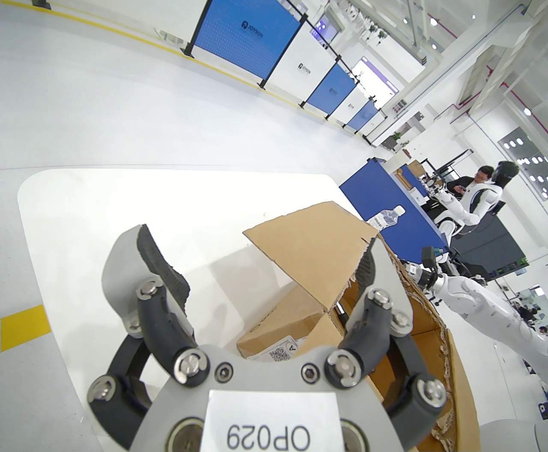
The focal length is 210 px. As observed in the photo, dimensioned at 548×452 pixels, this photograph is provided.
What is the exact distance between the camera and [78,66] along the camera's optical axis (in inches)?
47.73

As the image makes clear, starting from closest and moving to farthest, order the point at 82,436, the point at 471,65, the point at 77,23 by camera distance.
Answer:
the point at 82,436, the point at 77,23, the point at 471,65

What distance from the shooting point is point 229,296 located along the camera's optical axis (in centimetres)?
32.1

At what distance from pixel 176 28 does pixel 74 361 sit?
10.043ft

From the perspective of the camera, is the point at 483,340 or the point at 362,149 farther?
the point at 362,149

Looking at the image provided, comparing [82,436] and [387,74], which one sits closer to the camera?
[82,436]

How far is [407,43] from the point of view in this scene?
4.593 meters

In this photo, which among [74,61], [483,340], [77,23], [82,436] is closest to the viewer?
[82,436]

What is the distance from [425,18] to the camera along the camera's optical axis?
403.0 cm

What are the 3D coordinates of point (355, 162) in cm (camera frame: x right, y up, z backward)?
(188.3, 143.6, -428.5)

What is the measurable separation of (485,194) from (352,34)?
5.544 meters

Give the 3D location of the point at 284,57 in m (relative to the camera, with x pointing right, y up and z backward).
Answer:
(0.286, 2.671, -3.056)

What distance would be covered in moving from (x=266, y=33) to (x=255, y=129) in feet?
4.931

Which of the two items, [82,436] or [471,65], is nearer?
[82,436]

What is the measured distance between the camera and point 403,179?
7.959ft

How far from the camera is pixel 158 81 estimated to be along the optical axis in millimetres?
1674

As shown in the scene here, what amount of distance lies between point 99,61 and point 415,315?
7.410 ft

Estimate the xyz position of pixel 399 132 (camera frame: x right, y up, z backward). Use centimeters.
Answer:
(423.7, 309.3, -629.9)

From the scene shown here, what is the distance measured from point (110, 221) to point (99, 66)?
1.833 m

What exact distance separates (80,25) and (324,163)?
9.961ft

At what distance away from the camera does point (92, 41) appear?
1.428m

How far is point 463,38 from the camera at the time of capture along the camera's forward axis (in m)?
3.902

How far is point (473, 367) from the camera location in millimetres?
2311
